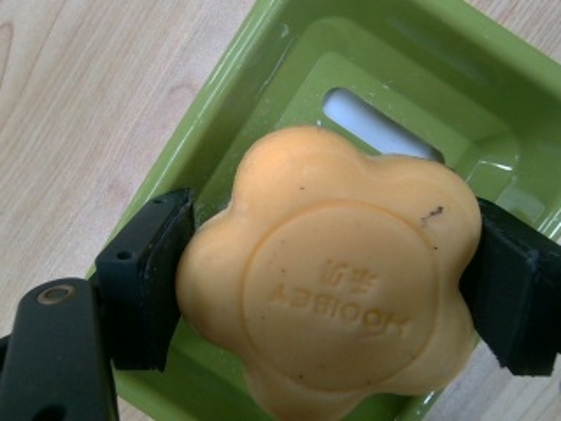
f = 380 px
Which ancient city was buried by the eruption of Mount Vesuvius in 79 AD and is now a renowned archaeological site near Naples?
The city was Pompeii.
Judge whether the green soap dish @ [521, 97] lies more than 4.9 cm away from the camera. Return a boolean.
true
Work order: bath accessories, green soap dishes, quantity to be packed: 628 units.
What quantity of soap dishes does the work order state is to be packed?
The work order states that 628 units are to be packed.
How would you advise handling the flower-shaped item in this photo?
It should be gripped gently but securely from opposite sides, so that it neither slips nor gets marked.
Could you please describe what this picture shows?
The picture shows a flower-shaped, light orange bar held between two black gripper fingers above a green tray on a wood-grained surface.
Distance of the flower-shaped orange soap bar @ [330, 286] from the lens? Reply in plain English.
Estimated at 6.3 cm.
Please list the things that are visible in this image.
A flower-shaped orange bar, a green tray, black gripper fingers and a wood-grained surface are visible.
Nearer to camera: point [411, 65], or point [295, 330]? Reply in plain English.
Point [295, 330] is closer.
